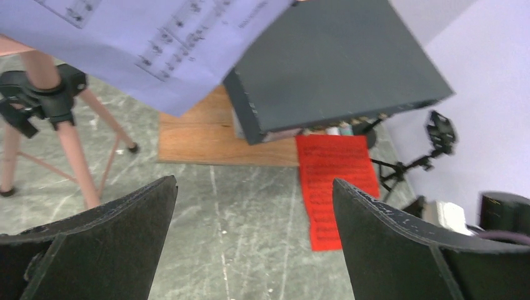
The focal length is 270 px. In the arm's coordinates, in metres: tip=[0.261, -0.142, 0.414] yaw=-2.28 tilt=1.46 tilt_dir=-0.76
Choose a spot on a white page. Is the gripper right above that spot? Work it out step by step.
White page: at (162, 47)
Where the gripper would land: (163, 275)
Error right in the picture ≈ -0.063 m
Error up in the picture ≈ 0.061 m
Picture right, in the arm's axes = (cos(yaw), sin(yaw)) = (cos(-2.28), sin(-2.28)) = (-0.651, -0.759)
Picture up, in the arm's axes = (-sin(yaw), cos(yaw)) = (0.759, -0.651)
Move = error right · picture right + error up · picture up = -0.063 · (-0.651, -0.759) + 0.061 · (0.759, -0.651) = (0.087, 0.008) m
New position = tip + move = (0.261, -0.142) + (0.087, 0.008) = (0.348, -0.134) m
Distance to move = √(0.087² + 0.008²) = 0.087 m
Lined up (within 0.02 m)? 0.087 ≥ 0.02, so no
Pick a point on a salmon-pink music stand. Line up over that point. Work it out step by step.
Salmon-pink music stand: at (41, 69)
Where the gripper would land: (163, 275)
Error right in the picture ≈ -0.147 m
Error up in the picture ≈ 0.095 m
Picture right, in the arm's axes = (cos(yaw), sin(yaw)) = (cos(-2.28), sin(-2.28)) = (-0.651, -0.759)
Picture up, in the arm's axes = (-sin(yaw), cos(yaw)) = (0.759, -0.651)
Move = error right · picture right + error up · picture up = -0.147 · (-0.651, -0.759) + 0.095 · (0.759, -0.651) = (0.168, 0.050) m
New position = tip + move = (0.261, -0.142) + (0.168, 0.050) = (0.429, -0.092) m
Distance to move = √(0.168² + 0.050²) = 0.175 m
Lined up before moving (within 0.02 m)? 0.175 ≥ 0.02, so no
